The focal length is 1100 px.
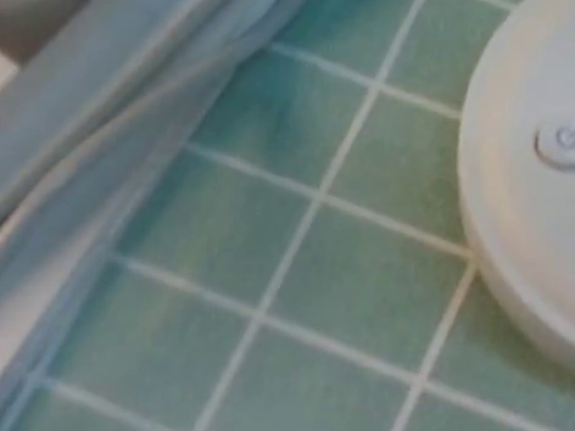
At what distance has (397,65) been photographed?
31.4 cm

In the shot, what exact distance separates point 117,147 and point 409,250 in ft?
0.270

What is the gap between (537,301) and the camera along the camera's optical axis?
10.15 inches

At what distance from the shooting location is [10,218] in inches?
11.91

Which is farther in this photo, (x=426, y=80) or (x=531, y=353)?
(x=426, y=80)

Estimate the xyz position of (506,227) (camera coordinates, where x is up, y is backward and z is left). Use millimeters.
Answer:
(-3, -264, -53)

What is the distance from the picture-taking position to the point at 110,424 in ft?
0.970

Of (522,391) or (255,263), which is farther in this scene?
(255,263)

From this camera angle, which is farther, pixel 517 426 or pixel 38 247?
pixel 38 247

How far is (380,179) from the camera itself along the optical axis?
0.305m

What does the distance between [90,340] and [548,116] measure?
135 mm

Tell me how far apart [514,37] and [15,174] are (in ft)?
0.441

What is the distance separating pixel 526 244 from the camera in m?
0.261

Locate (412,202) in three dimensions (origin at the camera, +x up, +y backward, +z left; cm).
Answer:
(0.4, -30.1, -3.4)

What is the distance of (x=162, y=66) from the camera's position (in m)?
0.305

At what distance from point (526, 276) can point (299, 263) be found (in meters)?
0.068

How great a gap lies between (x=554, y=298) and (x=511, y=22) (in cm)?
7.6

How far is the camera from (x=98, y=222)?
1.005 ft

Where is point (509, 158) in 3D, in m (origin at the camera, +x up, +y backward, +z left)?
(0.014, -0.268, -0.054)

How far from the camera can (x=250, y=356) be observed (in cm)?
29.5

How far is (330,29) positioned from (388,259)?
0.071 metres
